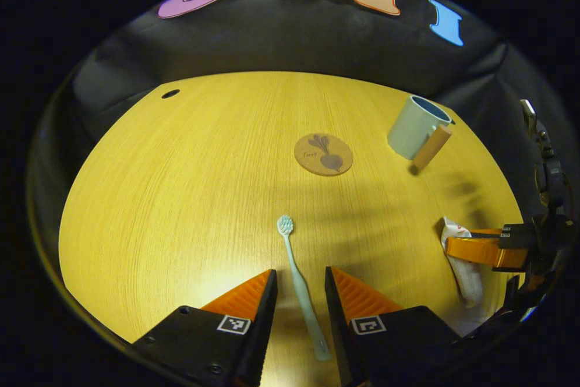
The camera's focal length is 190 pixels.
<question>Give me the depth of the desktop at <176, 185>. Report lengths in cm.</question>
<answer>About 20.1 centimetres.</answer>
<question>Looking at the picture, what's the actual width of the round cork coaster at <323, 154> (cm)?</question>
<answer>About 8.4 centimetres.</answer>
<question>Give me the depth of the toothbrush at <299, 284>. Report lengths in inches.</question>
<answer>About 6.0 inches.</answer>
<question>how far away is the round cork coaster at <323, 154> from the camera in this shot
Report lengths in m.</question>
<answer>About 0.252 metres.</answer>
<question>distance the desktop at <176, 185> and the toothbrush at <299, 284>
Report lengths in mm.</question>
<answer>About 199 millimetres.</answer>
